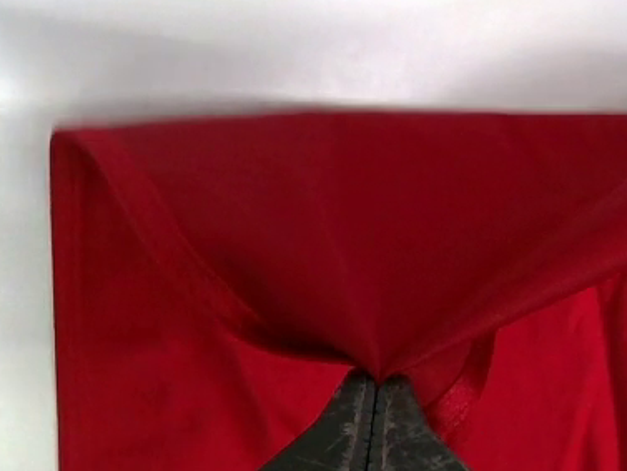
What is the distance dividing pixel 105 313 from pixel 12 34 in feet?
0.274

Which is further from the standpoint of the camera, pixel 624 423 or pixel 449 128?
pixel 624 423

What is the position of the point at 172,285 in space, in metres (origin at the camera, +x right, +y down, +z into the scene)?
(-0.044, 0.016, 0.215)

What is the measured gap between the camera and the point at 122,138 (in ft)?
0.674

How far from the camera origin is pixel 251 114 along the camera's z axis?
22.7 centimetres

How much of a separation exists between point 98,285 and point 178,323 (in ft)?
0.088

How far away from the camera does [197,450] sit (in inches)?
9.02

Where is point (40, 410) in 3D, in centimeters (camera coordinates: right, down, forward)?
(-9.0, 5.8, 22.4)

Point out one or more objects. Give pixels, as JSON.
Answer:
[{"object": "cloth", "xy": [368, 235]}]

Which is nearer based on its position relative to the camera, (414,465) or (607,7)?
(414,465)

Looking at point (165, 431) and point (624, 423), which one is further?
point (624, 423)

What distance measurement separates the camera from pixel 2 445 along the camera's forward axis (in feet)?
0.729

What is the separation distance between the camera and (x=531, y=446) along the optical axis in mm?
280

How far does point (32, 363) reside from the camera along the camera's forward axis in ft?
0.721

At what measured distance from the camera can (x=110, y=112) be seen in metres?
0.214

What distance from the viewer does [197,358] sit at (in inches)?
8.79

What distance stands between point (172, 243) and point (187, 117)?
0.050 metres

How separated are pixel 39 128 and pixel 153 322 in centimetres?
6.6
